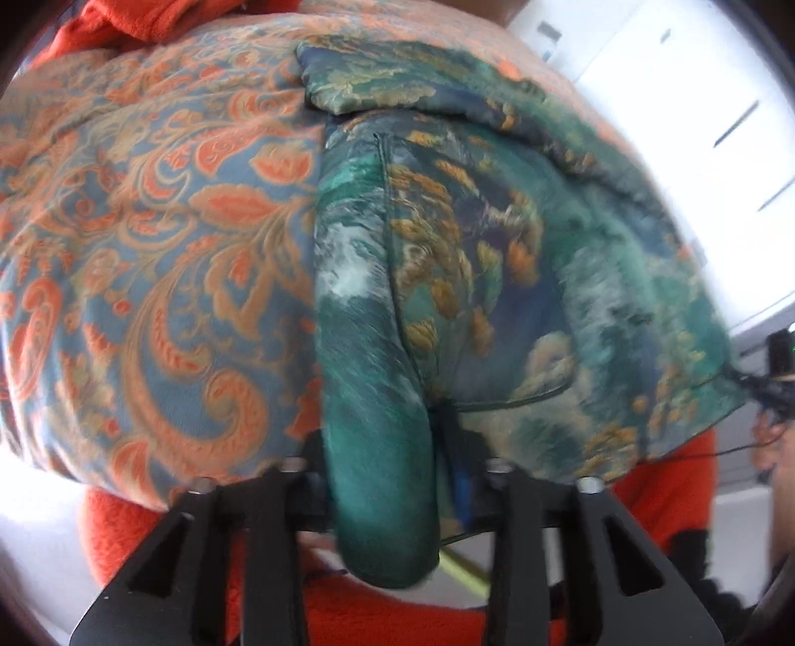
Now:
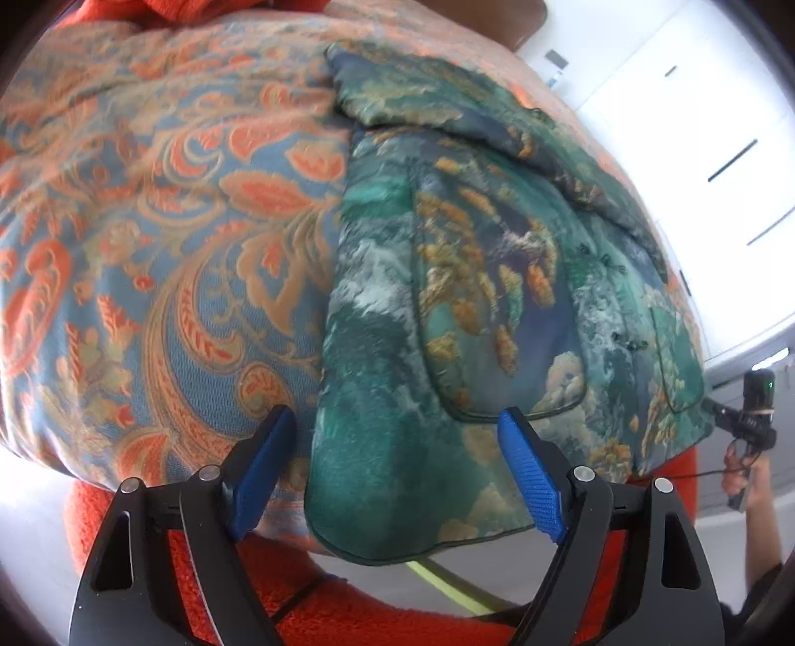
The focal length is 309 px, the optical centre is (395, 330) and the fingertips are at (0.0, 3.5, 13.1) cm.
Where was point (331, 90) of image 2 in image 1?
[300, 88]
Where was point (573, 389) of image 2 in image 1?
[559, 372]
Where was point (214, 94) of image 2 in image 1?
[183, 112]
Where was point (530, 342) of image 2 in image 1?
[509, 325]
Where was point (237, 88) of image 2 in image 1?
[204, 102]
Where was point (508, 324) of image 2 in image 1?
[484, 305]
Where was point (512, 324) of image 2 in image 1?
[488, 306]
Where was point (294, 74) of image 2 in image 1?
[264, 78]
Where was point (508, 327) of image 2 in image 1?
[484, 309]
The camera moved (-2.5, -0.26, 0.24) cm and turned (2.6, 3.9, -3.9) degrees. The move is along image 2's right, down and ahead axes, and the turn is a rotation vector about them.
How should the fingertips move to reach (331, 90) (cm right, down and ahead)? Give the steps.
In image 1: (300, 88)
Lens distortion: too large to triangulate
Depth: about 18.9 cm
Right of the camera: about -5.2 cm
Down from the camera: about -19.4 cm
Offset = (right, down, depth) - fingertips = (-5.2, -19.4, 18.9) - (0.0, 3.5, 13.1) = (-5.2, -22.9, 5.8) cm
Between the fingers? no
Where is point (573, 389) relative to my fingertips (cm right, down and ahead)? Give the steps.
In image 1: (559, 372)
Lens distortion: too large to triangulate
Depth: about 14.1 cm
Right of the camera: about 9.3 cm
Down from the camera: about 3.1 cm
Offset = (right, down, depth) - fingertips = (9.3, 3.1, 14.1) - (0.0, 3.5, 13.1) = (9.3, -0.4, 1.0) cm
Between the fingers? no
